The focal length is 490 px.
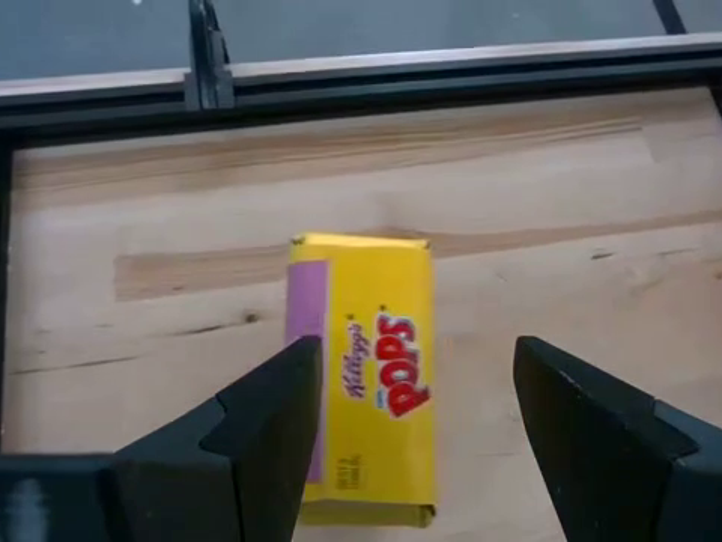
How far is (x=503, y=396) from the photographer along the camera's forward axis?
0.247 metres

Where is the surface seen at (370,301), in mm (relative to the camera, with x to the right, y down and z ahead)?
(3, 8, 130)

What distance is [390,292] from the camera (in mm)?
131

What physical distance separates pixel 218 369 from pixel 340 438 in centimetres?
14.0

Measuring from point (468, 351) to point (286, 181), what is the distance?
13.7 centimetres

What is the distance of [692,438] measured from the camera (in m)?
0.060

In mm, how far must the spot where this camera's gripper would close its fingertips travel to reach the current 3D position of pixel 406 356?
17

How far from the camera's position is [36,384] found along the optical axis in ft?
0.768

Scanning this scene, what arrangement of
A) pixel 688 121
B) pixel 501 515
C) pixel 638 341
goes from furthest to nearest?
pixel 688 121 > pixel 638 341 > pixel 501 515

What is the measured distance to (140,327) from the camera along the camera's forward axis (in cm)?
24.6

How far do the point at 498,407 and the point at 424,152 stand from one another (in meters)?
0.150

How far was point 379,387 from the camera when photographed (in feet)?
0.403

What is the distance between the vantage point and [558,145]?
0.979 feet

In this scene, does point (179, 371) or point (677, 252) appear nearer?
point (179, 371)

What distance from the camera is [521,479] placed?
0.235 meters

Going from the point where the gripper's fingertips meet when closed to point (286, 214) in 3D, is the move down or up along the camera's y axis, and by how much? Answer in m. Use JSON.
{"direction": "up", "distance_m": 0.051}

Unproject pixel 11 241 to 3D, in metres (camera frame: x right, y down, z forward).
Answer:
(-0.179, -0.015, 0.255)

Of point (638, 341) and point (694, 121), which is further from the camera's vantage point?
point (694, 121)

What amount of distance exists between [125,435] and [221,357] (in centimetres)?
5.5

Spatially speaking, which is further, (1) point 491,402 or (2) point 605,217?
(2) point 605,217

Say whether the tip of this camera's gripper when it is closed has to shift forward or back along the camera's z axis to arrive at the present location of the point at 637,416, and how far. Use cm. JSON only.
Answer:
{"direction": "back", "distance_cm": 4.2}

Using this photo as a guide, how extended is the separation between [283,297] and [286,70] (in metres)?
0.135

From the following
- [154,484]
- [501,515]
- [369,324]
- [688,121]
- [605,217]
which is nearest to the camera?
[154,484]

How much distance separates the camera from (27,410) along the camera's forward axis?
23.0 cm

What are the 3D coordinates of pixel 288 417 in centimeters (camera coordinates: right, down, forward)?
(-1.2, 2.4, 7.8)

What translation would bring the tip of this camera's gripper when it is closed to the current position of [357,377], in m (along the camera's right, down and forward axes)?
(-0.016, 0.007, 0.015)

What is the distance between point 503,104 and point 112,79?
9.06 inches
